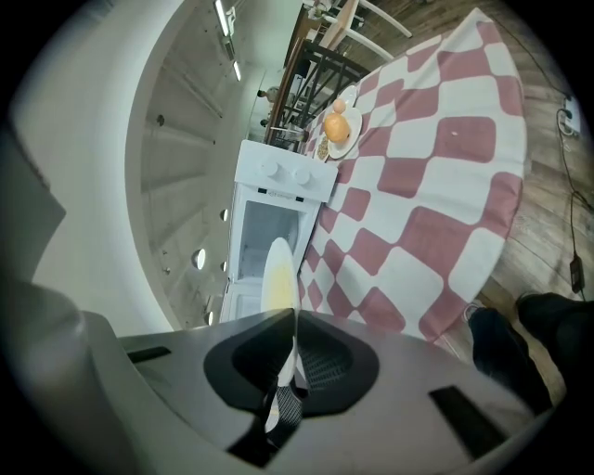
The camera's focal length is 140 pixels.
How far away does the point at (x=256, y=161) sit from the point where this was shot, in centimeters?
About 27.3 cm.

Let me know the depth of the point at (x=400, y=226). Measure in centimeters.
About 17.1 cm.

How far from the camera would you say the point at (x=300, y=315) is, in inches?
About 3.8 in.

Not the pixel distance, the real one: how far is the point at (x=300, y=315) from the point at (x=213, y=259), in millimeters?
About 5754 mm.

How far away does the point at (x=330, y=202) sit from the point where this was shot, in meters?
About 0.365 m.

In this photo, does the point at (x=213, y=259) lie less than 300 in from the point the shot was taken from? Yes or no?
Yes.

